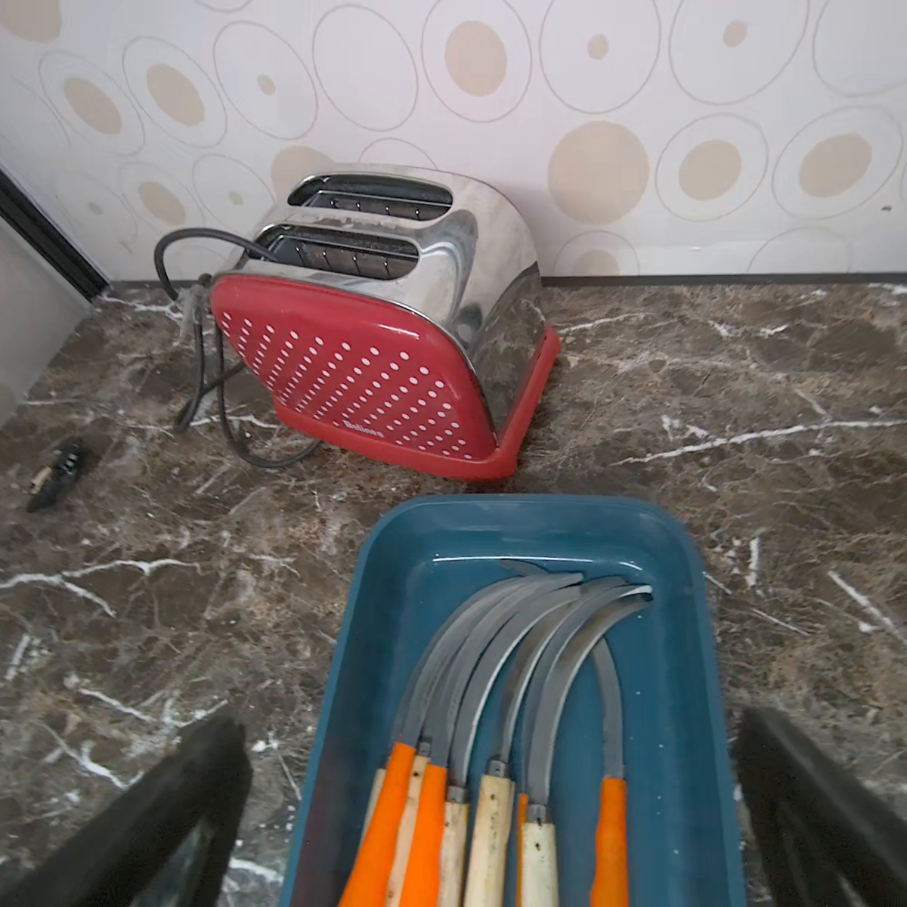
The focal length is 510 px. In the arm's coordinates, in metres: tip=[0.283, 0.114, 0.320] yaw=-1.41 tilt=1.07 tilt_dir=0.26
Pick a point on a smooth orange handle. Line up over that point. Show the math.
Smooth orange handle: at (612, 867)
Going straight down, the gripper lands at: (571, 801)
Offset right in the image ≈ 0.023 m
Offset up in the image ≈ -0.032 m
Image right, in the arm's axes = (cos(yaw), sin(yaw)) = (cos(-1.41), sin(-1.41)) = (0.160, -0.987)
Image up, in the arm's axes = (-sin(yaw), cos(yaw)) = (0.987, 0.160)
Move = offset right × image right + offset up × image up = 0.023 × (0.160, -0.987) + (-0.032) × (0.987, 0.160) = (-0.028, -0.028) m
Goal = tip + move = (0.283, 0.114) + (-0.028, -0.028) = (0.255, 0.086) m
Distance to move = √((-0.028)² + (-0.028)²) = 0.040 m
Already lined up (within 0.02 m)? 0.040 ≥ 0.02, so no
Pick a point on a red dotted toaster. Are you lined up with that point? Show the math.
Red dotted toaster: at (391, 332)
Going straight down, the gripper lands at: (571, 801)
Offset right in the image ≈ -0.097 m
Offset up in the image ≈ 0.248 m
Image right, in the arm's axes = (cos(yaw), sin(yaw)) = (cos(-1.41), sin(-1.41)) = (0.160, -0.987)
Image up, in the arm's axes = (-sin(yaw), cos(yaw)) = (0.987, 0.160)
Move = offset right × image right + offset up × image up = -0.097 × (0.160, -0.987) + 0.248 × (0.987, 0.160) = (0.229, 0.135) m
Goal = tip + move = (0.283, 0.114) + (0.229, 0.135) = (0.512, 0.249) m
Distance to move = √(0.229² + 0.135²) = 0.266 m
Lined up (within 0.02 m)? 0.266 ≥ 0.02, so no
